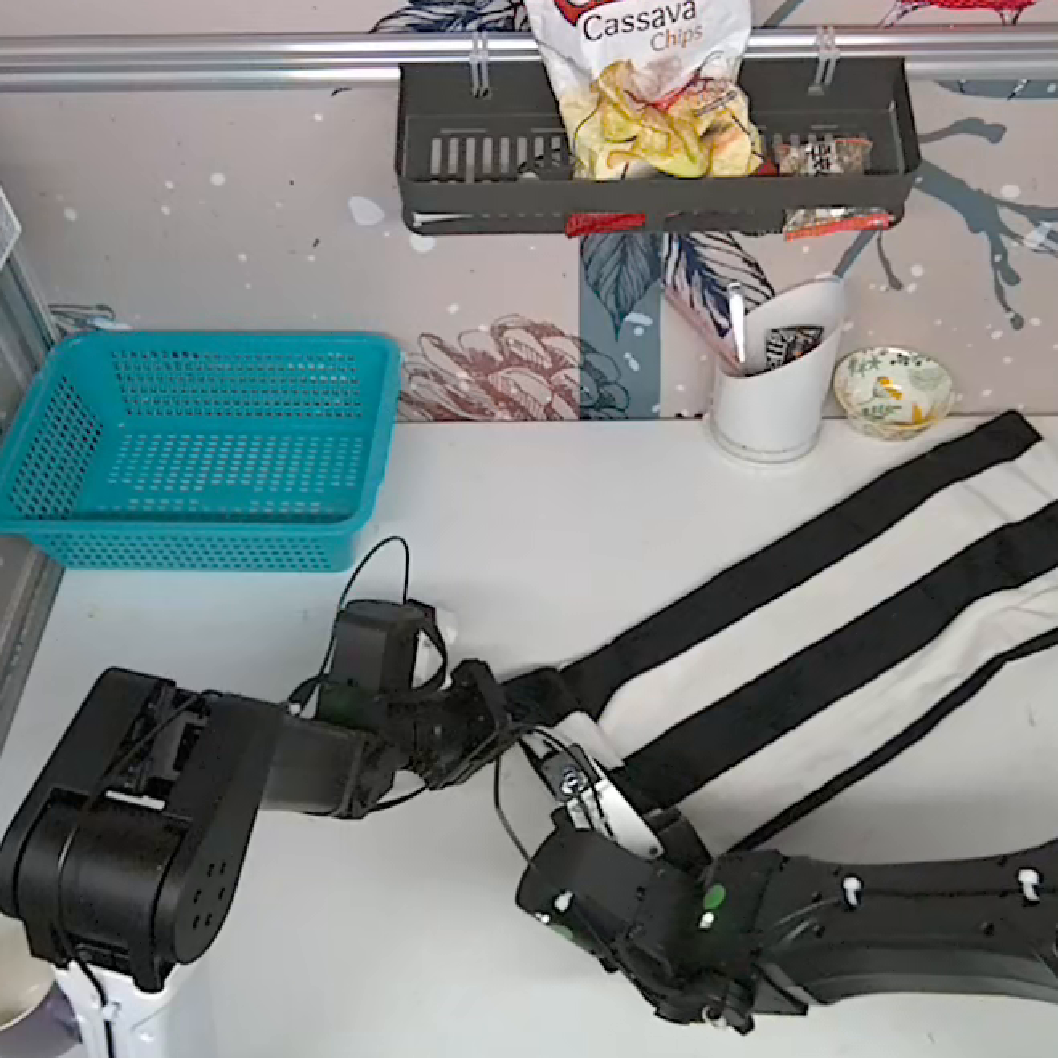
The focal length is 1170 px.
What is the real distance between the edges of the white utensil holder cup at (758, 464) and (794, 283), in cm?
18.4
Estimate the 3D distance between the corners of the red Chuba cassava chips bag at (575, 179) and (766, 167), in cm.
14.8
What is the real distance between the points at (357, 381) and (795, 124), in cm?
50.7
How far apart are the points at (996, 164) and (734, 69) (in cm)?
33.3
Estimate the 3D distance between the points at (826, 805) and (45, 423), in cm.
81.7
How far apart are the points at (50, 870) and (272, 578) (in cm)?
59.8
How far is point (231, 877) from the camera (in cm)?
55.8
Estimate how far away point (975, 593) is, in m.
1.062
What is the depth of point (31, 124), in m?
1.022
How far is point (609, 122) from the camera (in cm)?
88.7
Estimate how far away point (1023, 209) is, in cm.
112.6
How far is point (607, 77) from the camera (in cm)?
85.5
